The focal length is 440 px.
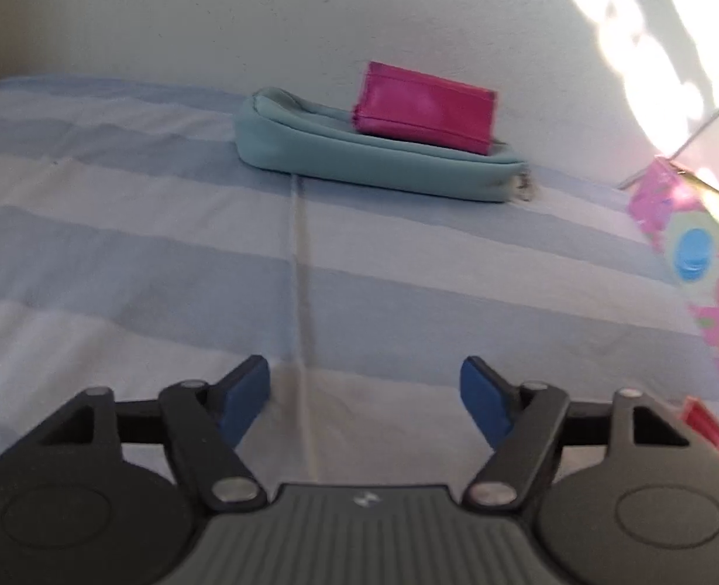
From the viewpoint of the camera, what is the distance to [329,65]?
0.371m

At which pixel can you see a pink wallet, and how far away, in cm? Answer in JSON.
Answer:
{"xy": [427, 115], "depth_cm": 28.8}

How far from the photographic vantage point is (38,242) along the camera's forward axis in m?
0.184

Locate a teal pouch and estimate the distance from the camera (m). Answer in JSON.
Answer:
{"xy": [374, 158], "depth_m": 0.276}

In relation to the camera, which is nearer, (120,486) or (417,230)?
(120,486)

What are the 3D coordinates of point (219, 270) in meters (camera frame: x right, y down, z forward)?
(-0.068, -0.010, 0.204)

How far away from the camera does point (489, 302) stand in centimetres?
23.4

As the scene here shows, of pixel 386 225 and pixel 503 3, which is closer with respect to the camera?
pixel 386 225

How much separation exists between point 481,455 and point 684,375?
176mm

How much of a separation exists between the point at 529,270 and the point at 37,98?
453mm

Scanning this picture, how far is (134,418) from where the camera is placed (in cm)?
8.6

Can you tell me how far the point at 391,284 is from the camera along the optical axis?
226 millimetres

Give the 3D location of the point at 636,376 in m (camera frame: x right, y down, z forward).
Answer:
(0.162, 0.052, 0.215)

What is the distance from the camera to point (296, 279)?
0.211 meters

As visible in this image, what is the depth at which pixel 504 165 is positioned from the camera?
0.300 m

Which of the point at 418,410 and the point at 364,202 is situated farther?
the point at 364,202

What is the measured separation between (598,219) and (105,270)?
391 millimetres

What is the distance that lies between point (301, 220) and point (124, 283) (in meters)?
0.108

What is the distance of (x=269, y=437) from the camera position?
150mm

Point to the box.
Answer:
(711, 428)
